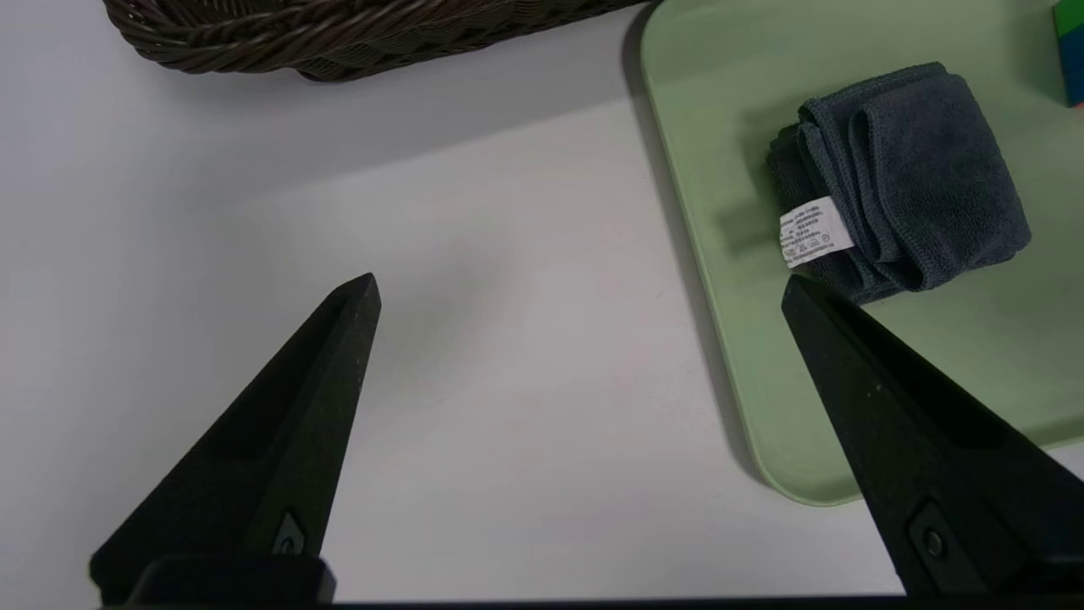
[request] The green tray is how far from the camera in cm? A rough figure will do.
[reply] I'd say 29 cm.
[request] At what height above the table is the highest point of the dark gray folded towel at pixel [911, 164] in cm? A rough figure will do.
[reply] It reaches 5 cm.
